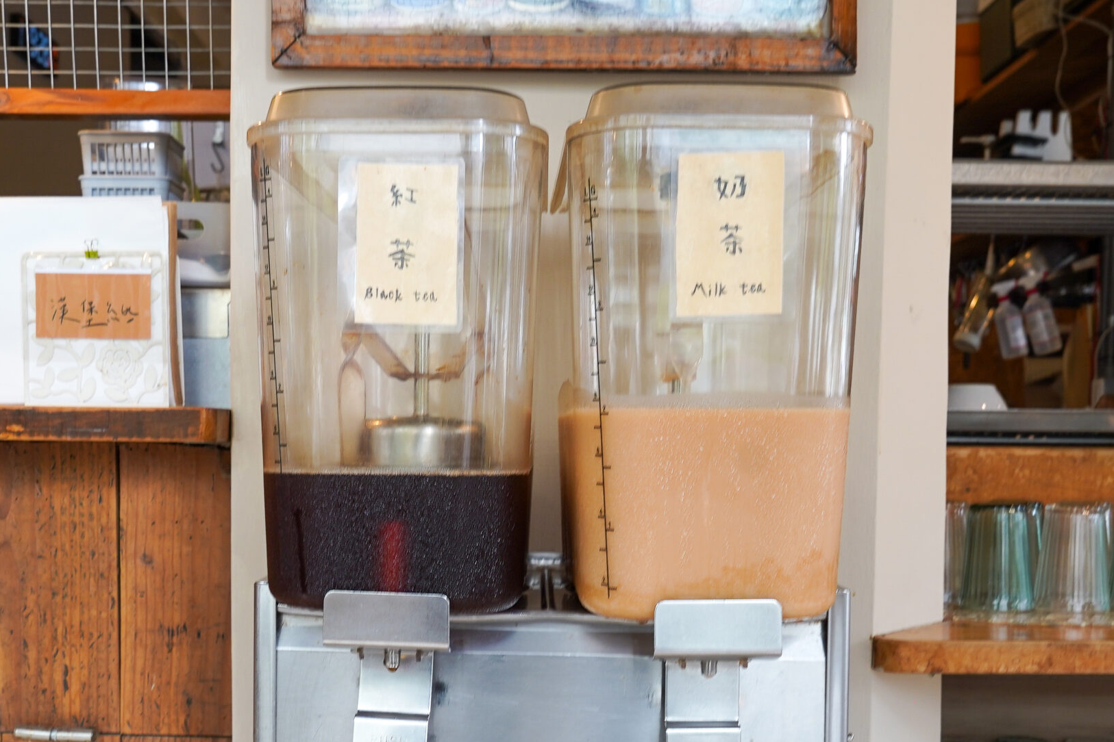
Query: Roughly how long would you say the beverage dispenser at column 710, row 342 is? Answer in centimeters.
Result: 34.5
Query: Can I get the width of the beverage dispenser at column 710, row 342? Answer in centimeters.
Result: 18.1
Query: So how far away from us is the stainless steel tray at column 1102, row 179 in this picture? Answer in centimeters.
Result: 149.9
Query: need distance the beverage dispenser at column 710, row 342 to the dispenser lid at column 398, row 104
Answer in centimeters.
Result: 26.7
Query: The beverage dispenser at column 710, row 342 — depth? Answer in centimeters.
Result: 102.0
